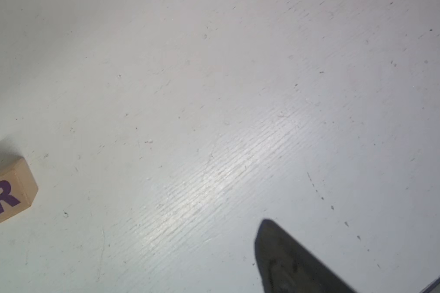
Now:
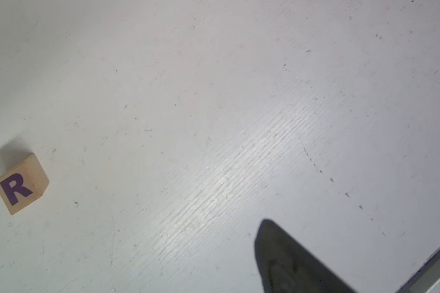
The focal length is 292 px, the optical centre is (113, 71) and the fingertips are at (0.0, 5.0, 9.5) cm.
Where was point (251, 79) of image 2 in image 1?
[260, 97]
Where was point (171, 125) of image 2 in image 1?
[173, 139]
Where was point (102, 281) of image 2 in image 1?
out of view
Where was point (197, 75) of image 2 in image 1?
[204, 88]
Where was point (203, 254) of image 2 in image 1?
[195, 275]
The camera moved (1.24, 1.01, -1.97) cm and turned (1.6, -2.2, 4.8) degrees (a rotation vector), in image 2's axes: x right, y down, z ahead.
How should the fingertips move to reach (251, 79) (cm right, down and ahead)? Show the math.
Match in image 1: (260, 97)
Lens distortion: small
With the camera's turn undone = (260, 97) rotated by (-1.6, 2.2, -4.8) degrees = (277, 93)
Parallax in x = 277 − 251 = 26 px
Pixels from centre = 277 − 113 = 164 px
Depth = (focal length × move right − pixels from centre × move ahead) ÷ parallax = (292 × 1.24 − 164 × (-1.97)) ÷ 26 = (362.08 − (-323.08)) ÷ 26 = 685.16 ÷ 26 = 26.4 cm
Right of the camera = (x − centre x) × depth ÷ focal length = (251 − 113) × 26.4 ÷ 292 = 12.5 cm
Down from the camera = (y − centre y) × depth ÷ focal length = (79 − 71) × 26.4 ÷ 292 = 0.7 cm
From the fingertips = (right, down, depth) − fingertips = (12.5, 0.7, 26.4) − (0.0, 5.0, 9.5) = (12.5, -4.3, 16.9) cm
If I closed now, would that point be between the fingertips? no
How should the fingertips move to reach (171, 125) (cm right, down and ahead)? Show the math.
Match in image 1: (173, 139)
Lens distortion: small
With the camera's turn undone = (173, 139) rotated by (-1.6, 2.2, -4.8) degrees = (191, 142)
Parallax in x = 191 − 171 = 20 px
Pixels from centre = 191 − 113 = 78 px
Depth = (focal length × move right − pixels from centre × move ahead) ÷ parallax = (292 × 1.24 − 78 × (-1.97)) ÷ 20 = (362.08 − (-153.66)) ÷ 20 = 515.74 ÷ 20 = 25.8 cm
Right of the camera ≈ 5.2 cm
Down from the camera ≈ 4.5 cm
From the fingertips = (right, down, depth) − fingertips = (5.2, 4.5, 25.8) − (0.0, 5.0, 9.5) = (5.2, -0.5, 16.3) cm
If I closed now, would that point be between the fingertips? no
